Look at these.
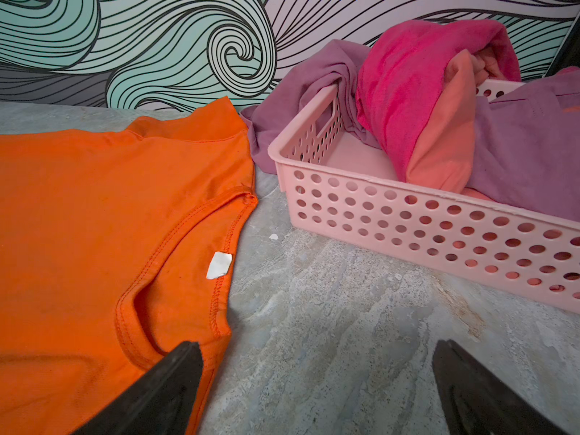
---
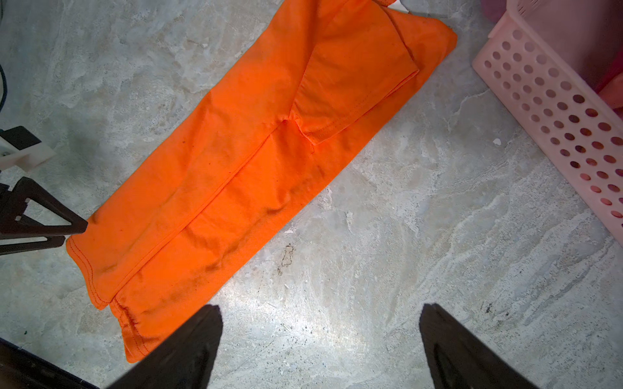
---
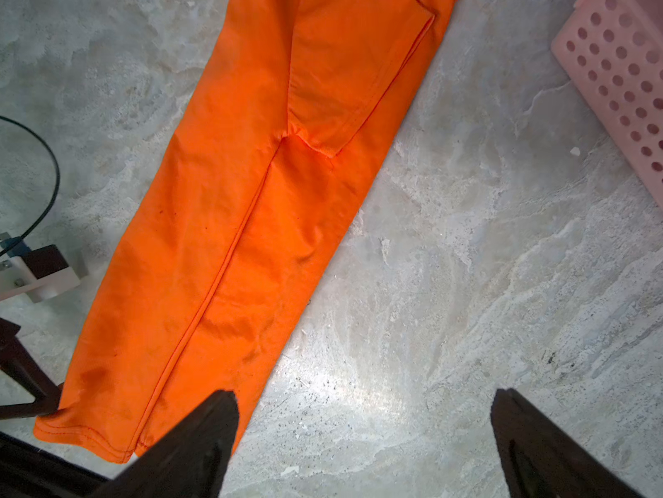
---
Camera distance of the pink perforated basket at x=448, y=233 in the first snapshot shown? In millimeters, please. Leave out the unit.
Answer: 167
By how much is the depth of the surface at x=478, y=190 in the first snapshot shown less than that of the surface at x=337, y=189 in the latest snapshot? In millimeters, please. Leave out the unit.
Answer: 77
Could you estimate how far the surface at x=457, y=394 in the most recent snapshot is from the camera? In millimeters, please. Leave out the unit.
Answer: 269
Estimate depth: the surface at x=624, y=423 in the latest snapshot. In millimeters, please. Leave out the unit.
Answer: 245
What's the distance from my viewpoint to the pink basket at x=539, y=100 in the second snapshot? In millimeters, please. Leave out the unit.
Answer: 212
